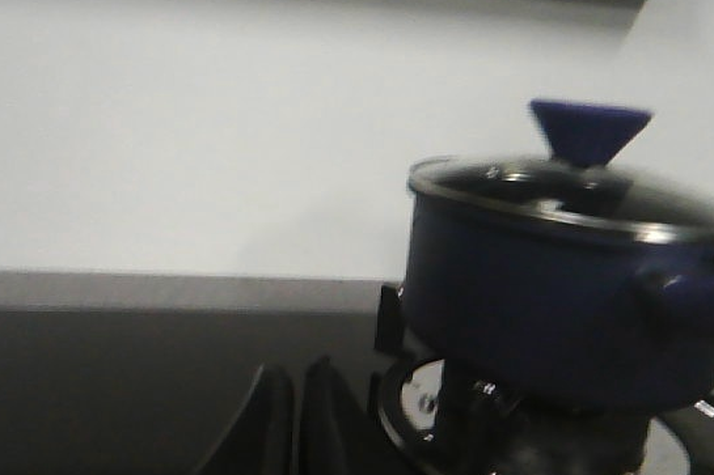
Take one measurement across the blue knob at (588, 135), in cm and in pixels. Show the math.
Physical span ≈ 3.2 cm
Endpoints: (585, 168), (591, 104)
Apparent span = √((591 - 585)² + (168 - 104)²) = 64 px
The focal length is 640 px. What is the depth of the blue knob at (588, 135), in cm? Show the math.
Depth = focal length · physical span / apparent span = 640 · 3.2 / 64 = 32.0 cm
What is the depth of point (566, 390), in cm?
28.5
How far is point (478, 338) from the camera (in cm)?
30.2
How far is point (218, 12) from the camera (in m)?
0.533
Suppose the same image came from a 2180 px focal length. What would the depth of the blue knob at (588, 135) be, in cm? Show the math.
Depth = focal length · physical span / apparent span = 2180 · 3.2 / 64 = 109.0 cm
